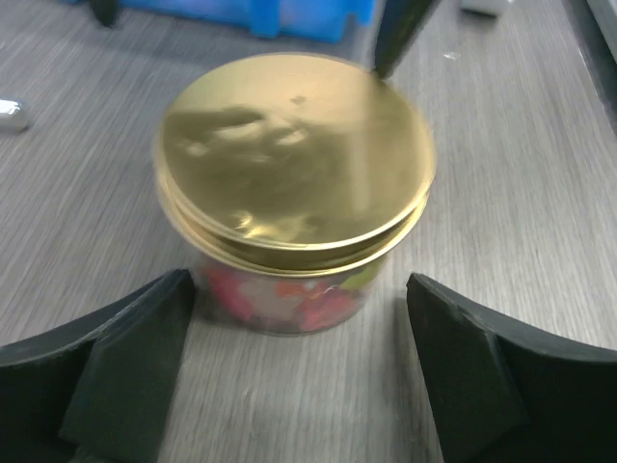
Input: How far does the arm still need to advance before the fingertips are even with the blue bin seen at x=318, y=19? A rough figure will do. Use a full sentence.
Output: To be level with the blue bin, the gripper must still advance 17 centimeters.
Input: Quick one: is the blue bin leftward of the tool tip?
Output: no
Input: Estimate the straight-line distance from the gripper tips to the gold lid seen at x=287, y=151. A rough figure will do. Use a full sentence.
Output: The straight-line distance between the gripper tips and the gold lid seen at x=287, y=151 is 6 centimeters.
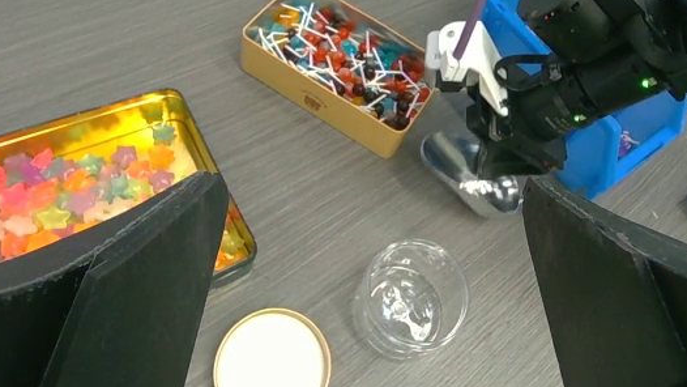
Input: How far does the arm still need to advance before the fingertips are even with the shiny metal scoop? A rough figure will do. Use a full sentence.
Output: To be level with the shiny metal scoop, the gripper must still advance 21 centimeters.
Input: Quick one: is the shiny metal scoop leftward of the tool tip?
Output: no
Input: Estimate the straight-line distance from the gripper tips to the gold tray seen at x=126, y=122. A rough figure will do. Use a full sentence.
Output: The straight-line distance between the gripper tips and the gold tray seen at x=126, y=122 is 37 centimeters.
